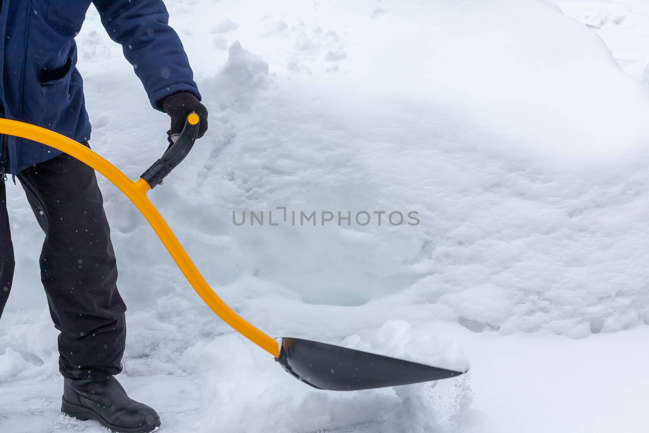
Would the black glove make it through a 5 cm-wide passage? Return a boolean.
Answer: False
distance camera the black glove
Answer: Close to 178 cm.
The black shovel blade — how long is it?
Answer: My estimate is 53 cm.
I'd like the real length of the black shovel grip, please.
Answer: About 22 cm, I think.
